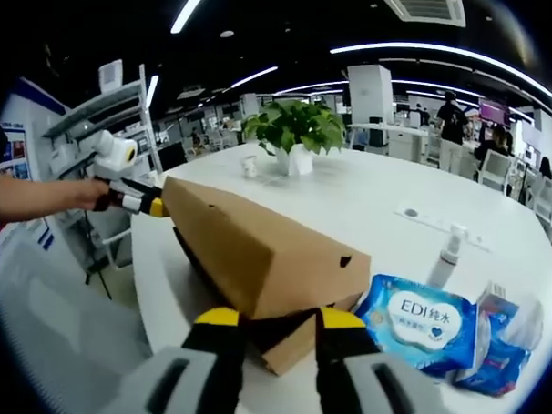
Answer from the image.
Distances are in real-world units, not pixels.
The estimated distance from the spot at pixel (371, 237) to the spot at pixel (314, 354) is 0.264m.
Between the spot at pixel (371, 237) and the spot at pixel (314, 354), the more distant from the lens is the spot at pixel (371, 237).
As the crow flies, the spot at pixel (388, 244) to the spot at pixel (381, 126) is 3.497m.
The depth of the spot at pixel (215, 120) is 5.992m.
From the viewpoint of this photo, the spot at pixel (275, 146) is 0.669m away.
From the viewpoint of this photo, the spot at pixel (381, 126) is 2.934m away.
